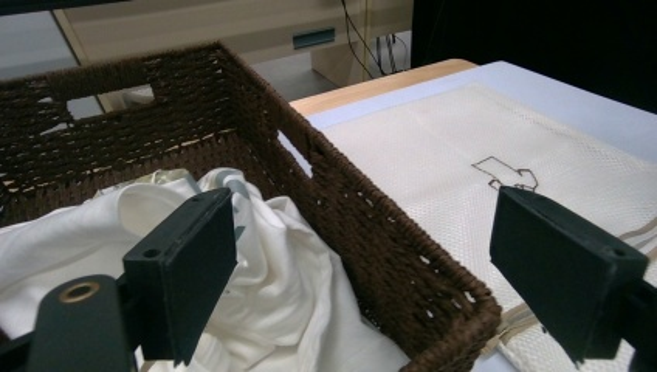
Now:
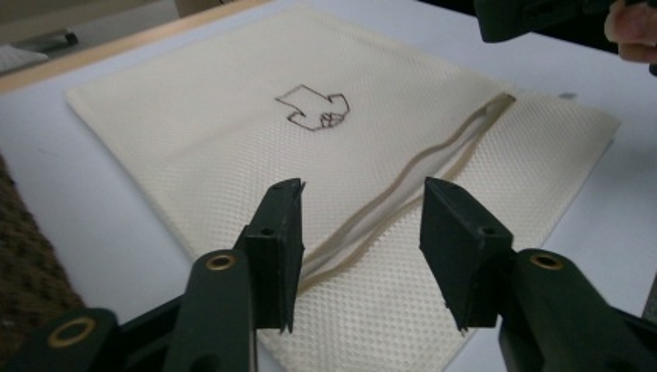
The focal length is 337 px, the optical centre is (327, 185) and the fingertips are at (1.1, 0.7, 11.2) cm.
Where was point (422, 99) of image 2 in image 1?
[607, 185]
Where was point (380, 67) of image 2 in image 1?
[559, 149]
